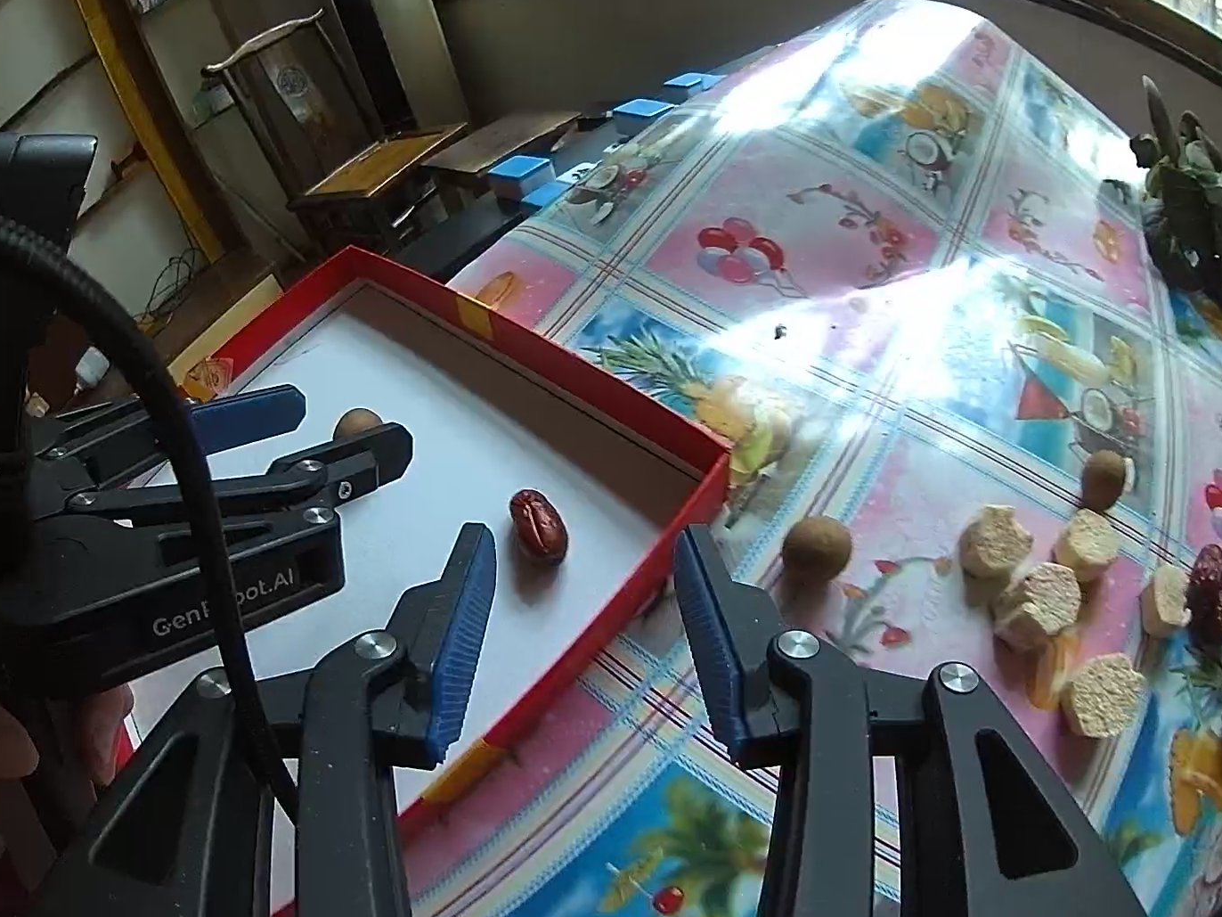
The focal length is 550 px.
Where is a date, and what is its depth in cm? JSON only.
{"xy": [538, 526], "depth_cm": 18.0}
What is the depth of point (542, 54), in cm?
147.8
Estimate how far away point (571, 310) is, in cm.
27.4
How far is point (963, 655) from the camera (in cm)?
13.0
